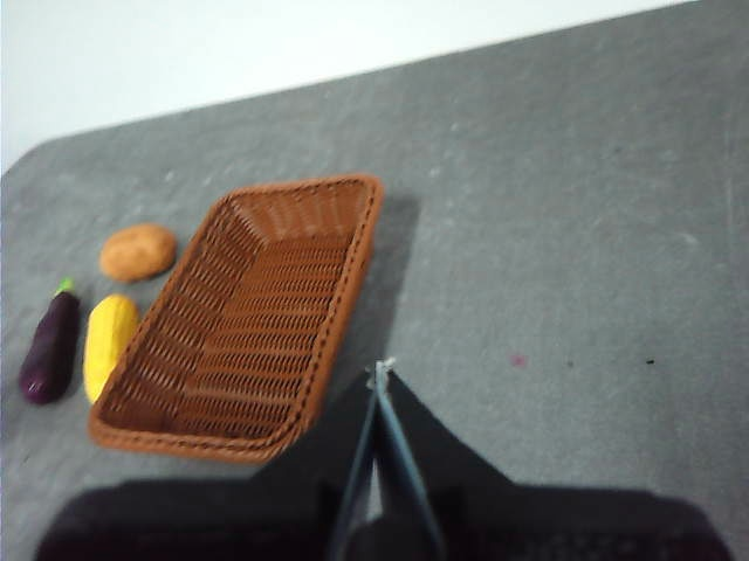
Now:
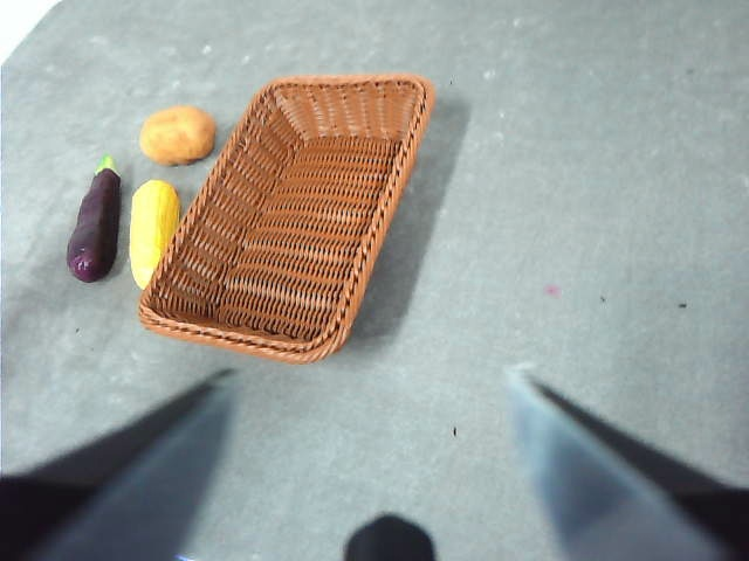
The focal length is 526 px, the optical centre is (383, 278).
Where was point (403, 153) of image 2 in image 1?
[356, 242]
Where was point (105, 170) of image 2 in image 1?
[63, 292]
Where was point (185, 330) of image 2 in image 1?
[137, 439]
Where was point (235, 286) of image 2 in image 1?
[194, 393]
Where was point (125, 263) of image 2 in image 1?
[80, 382]
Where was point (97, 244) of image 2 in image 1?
[51, 365]
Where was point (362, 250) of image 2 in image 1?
[320, 337]
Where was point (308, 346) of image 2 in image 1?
[268, 441]
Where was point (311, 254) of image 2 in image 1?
[272, 351]
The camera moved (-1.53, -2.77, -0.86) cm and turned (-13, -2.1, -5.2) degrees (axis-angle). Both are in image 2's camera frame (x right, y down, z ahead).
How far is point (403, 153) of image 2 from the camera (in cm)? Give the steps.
In image 1: (356, 242)
Lens distortion: small
With the camera's turn undone = (356, 242) rotated by (13, 2.1, 5.2) degrees = (384, 117)
Shift in y = 117 - 153 = -36 px
Pixels from centre = 117 - 278 = -161 px
Depth = (focal length · move down - pixels from centre · move ahead) / shift = (526 · (-2.77) - (-161) · (-0.86)) / (-36) = (-1457.02 - 138.46) / (-36) = -1595.48 / (-36) = 44.3 cm
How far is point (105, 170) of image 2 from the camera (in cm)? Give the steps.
In image 1: (63, 292)
Lens distortion: small
With the camera's turn undone = (63, 292) rotated by (13, 2.1, 5.2) degrees = (86, 144)
Shift in y = 144 - 170 = -26 px
Pixels from centre = 144 - 278 = -134 px
Depth = (focal length · move down - pixels from centre · move ahead) / shift = (526 · (-2.77) - (-134) · (-0.86)) / (-26) = (-1457.02 - 115.24) / (-26) = -1572.26 / (-26) = 60.5 cm
